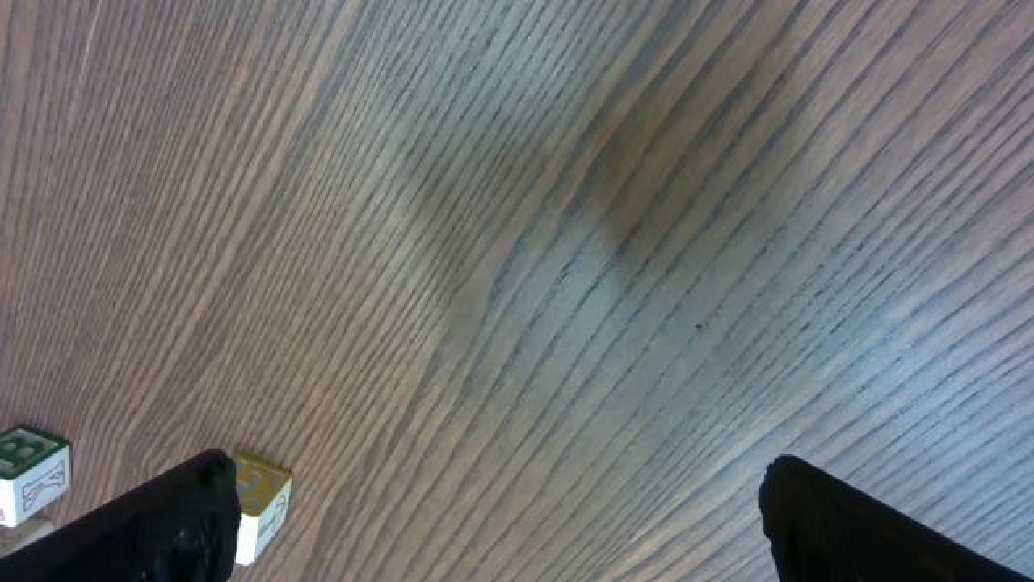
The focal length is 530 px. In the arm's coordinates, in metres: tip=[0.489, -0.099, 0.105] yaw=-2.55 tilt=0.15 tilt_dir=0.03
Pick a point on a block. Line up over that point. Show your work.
Block: at (34, 451)
Where the gripper would land: (552, 284)
Error right in the image: about -0.253 m
Error up in the image: about -0.099 m
Image right, in the arm's axes = (cos(yaw), sin(yaw)) = (cos(-2.55), sin(-2.55)) = (-0.830, -0.558)
Image up, in the arm's axes = (-sin(yaw), cos(yaw)) = (0.558, -0.830)
Move = error right * image right + error up * image up = -0.253 * (-0.830, -0.558) + (-0.099) * (0.558, -0.830) = (0.155, 0.223) m
Target = tip + move = (0.489, -0.099) + (0.155, 0.223) = (0.644, 0.124) m
Distance to move = sqrt(0.155^2 + 0.223^2) = 0.272 m
Lined up already (within 0.02 m)? 0.272 >= 0.02, so no
